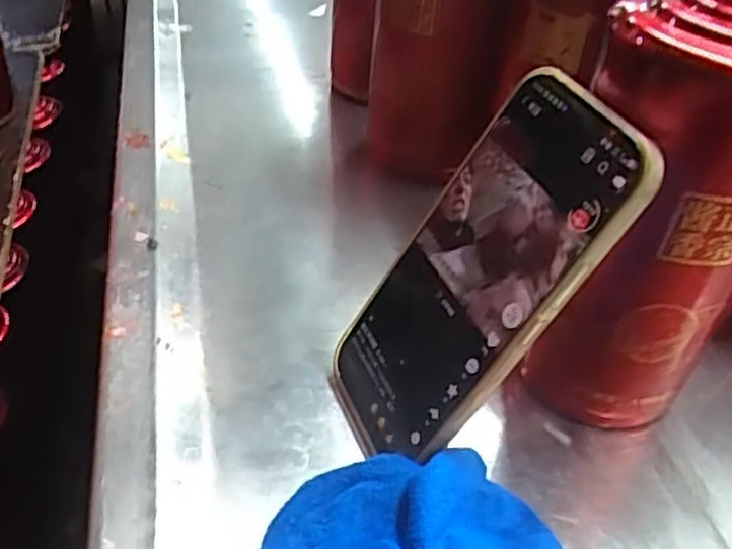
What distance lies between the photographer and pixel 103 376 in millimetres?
338

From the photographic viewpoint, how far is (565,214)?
25.9 centimetres

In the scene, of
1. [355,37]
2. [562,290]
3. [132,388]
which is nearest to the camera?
[562,290]

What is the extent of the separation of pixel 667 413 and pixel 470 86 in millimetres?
219

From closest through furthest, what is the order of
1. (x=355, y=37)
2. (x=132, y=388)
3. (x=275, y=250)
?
1. (x=132, y=388)
2. (x=275, y=250)
3. (x=355, y=37)

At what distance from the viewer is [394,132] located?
0.473 metres

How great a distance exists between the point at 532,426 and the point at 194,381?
0.153 metres

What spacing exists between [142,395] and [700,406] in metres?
0.251

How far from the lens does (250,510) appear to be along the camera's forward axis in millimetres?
293

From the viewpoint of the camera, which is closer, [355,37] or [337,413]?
[337,413]

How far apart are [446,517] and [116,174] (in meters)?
0.309

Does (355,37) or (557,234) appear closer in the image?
(557,234)

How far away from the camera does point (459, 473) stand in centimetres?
27.8

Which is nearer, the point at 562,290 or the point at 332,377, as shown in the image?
the point at 562,290

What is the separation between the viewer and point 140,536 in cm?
27.4

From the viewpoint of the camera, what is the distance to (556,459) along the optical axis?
12.77 inches

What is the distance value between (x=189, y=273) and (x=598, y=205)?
22.8cm

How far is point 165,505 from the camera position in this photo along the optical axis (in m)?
0.286

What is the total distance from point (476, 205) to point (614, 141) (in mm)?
64

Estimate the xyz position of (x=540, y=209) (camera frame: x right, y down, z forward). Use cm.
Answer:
(6.2, -2.3, 26.8)

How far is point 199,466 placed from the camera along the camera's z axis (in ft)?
0.993

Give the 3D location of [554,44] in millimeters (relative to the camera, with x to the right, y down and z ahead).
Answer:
(88, -109, 357)

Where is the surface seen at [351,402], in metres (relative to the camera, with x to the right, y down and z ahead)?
(-0.007, 0.058, 0.341)
